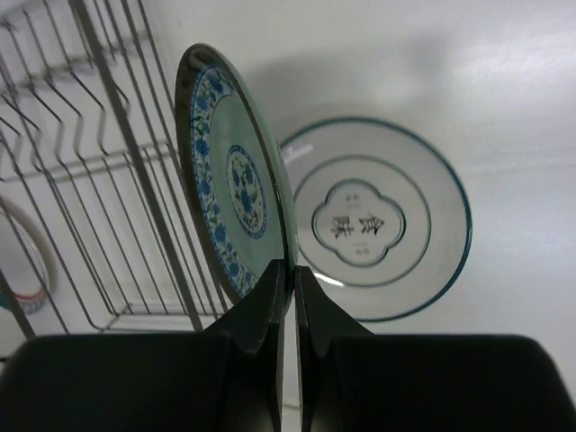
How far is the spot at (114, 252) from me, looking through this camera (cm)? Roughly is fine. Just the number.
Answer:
46
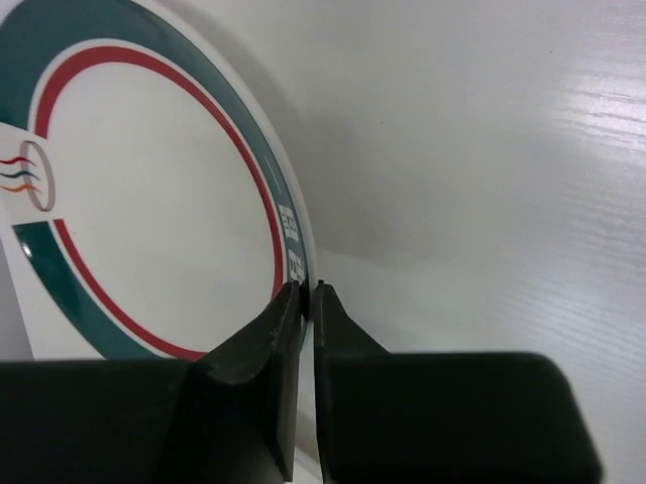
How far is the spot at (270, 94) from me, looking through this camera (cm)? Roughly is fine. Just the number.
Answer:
15
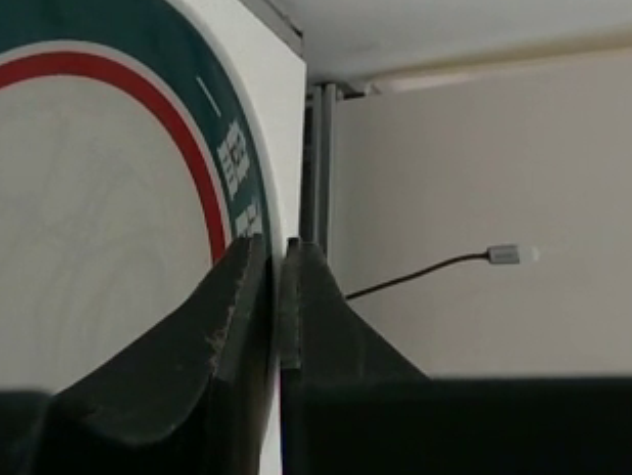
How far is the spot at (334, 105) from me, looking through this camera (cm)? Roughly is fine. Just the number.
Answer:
106
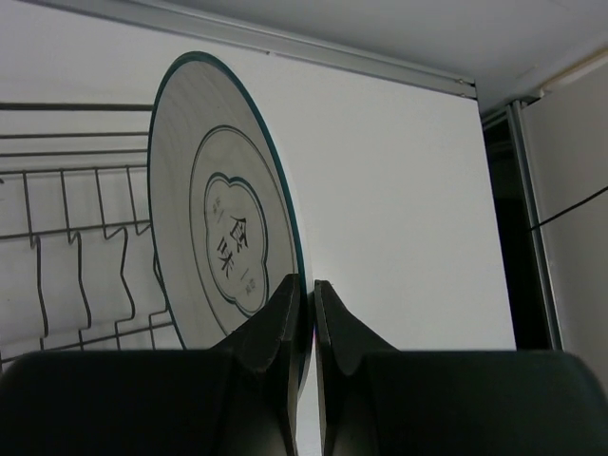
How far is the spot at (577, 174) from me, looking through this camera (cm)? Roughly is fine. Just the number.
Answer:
73
